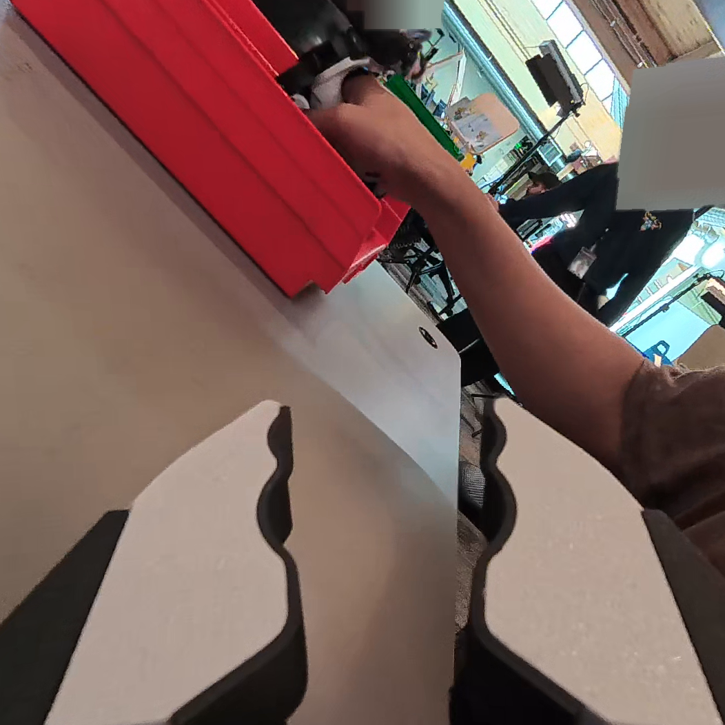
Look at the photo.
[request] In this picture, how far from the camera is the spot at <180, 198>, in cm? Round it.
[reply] 43
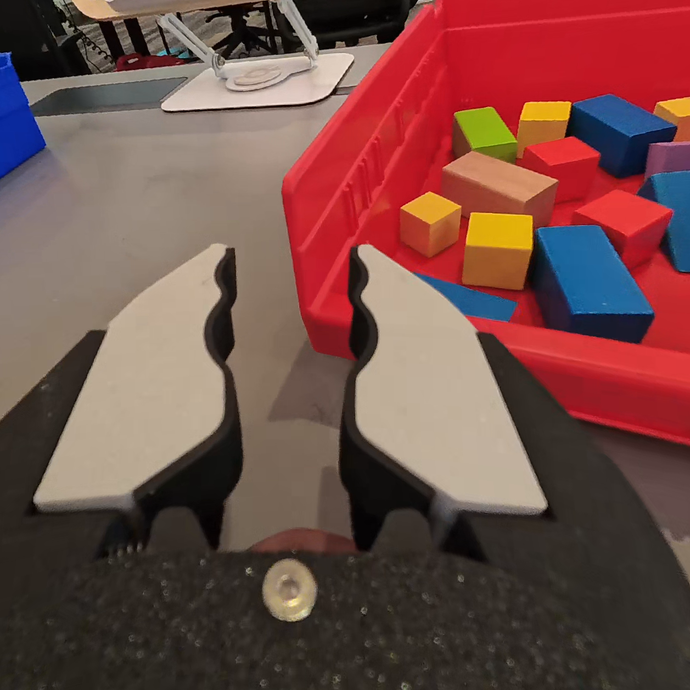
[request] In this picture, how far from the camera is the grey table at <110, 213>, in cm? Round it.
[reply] 35
